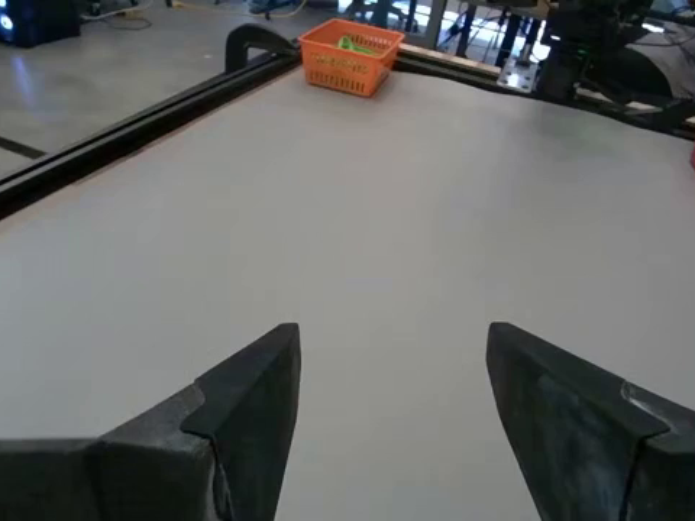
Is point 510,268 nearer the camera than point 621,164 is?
yes

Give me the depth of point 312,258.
35.2 centimetres

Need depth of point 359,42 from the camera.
69.5 centimetres

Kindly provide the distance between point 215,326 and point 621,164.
52.4 centimetres

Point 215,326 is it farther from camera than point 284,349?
yes

